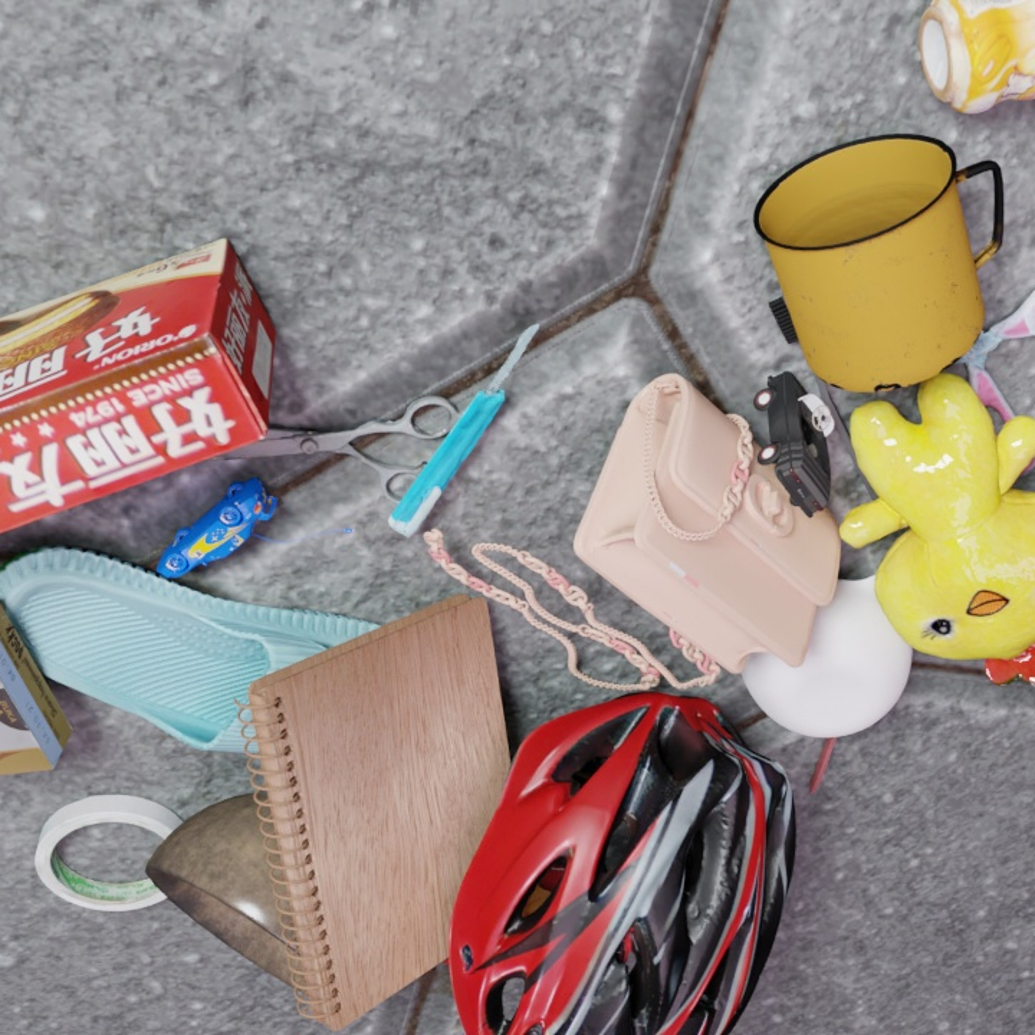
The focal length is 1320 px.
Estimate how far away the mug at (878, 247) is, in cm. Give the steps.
Opposite edges: (881, 135), (881, 390)
Real size parallel to the image plane ≈ 13.0 cm
Size in the image = 390 - 135 = 255 px
Depth = focal length × real size / size in the image = 1320 × 13.0 / 255 = 67.3 cm
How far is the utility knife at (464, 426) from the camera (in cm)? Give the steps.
Opposite edges: (538, 326), (397, 533)
Real size parallel to the image plane ≈ 13.8 cm
Size in the image = √((538 - 397)² + (533 - 326)²) = 250 px
Depth = focal length × real size / size in the image = 1320 × 13.8 / 250 = 72.9 cm
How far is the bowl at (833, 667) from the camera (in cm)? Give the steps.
Opposite edges: (746, 688), (874, 579)
Real size parallel to the image plane ≈ 10.8 cm
Size in the image = √((874 - 746)² + (688 - 579)²) = 168 px
Depth = focal length × real size / size in the image = 1320 × 10.8 / 168 = 84.9 cm
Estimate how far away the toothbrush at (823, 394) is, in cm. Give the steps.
Opposite edges: (782, 295), (848, 474)
Real size parallel to the image plane ≈ 11.1 cm
Size in the image = √((848 - 782)² + (474 - 295)²) = 191 px
Depth = focal length × real size / size in the image = 1320 × 11.1 / 191 = 76.7 cm
